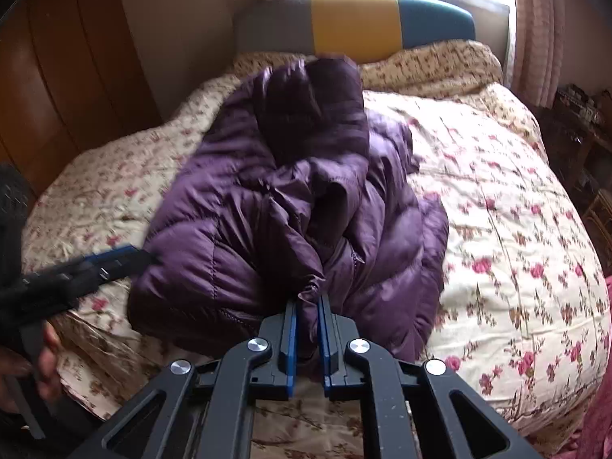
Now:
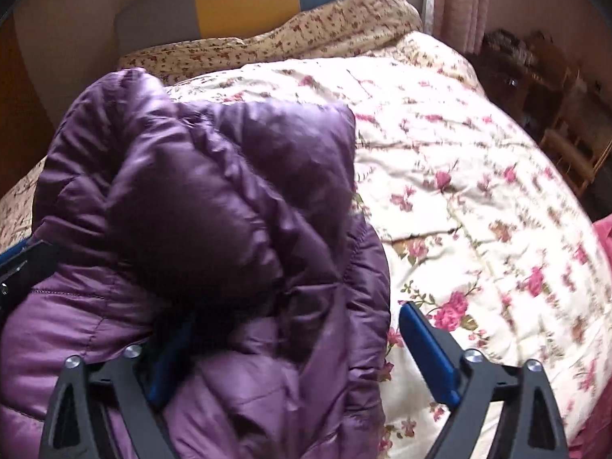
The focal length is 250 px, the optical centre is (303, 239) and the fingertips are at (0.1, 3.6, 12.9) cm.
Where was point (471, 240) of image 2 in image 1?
[499, 237]
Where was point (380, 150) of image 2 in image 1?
[456, 179]
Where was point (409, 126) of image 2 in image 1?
[475, 167]
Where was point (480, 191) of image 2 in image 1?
[511, 214]
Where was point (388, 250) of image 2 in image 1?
[452, 229]
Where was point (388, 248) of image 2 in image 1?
[453, 228]
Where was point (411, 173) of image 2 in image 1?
[472, 196]
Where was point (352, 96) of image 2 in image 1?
[442, 140]
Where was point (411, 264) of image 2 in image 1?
[463, 239]
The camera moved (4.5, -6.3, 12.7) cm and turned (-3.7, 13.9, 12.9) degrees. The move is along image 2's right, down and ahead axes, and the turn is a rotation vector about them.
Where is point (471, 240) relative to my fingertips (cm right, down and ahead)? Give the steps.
Same point in image 1: (499, 237)
Lens distortion: too large to triangulate
Depth by eye ≈ 14.3 cm
Right of the camera ≈ 11.6 cm
Down from the camera ≈ 0.1 cm
From the fingertips = (right, down, depth) − fingertips = (11.6, 0.1, 14.3) − (0.1, 3.6, 12.9) = (11.5, -3.5, 1.4) cm
Between the fingers? no
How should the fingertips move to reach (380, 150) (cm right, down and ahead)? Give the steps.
Same point in image 1: (456, 179)
Lens distortion: too large to triangulate
Depth by eye ≈ 19.3 cm
Right of the camera ≈ 6.5 cm
Down from the camera ≈ -7.4 cm
From the fingertips = (right, down, depth) − fingertips = (6.5, -7.4, 19.3) − (0.1, 3.6, 12.9) = (6.4, -11.0, 6.4) cm
Between the fingers? no
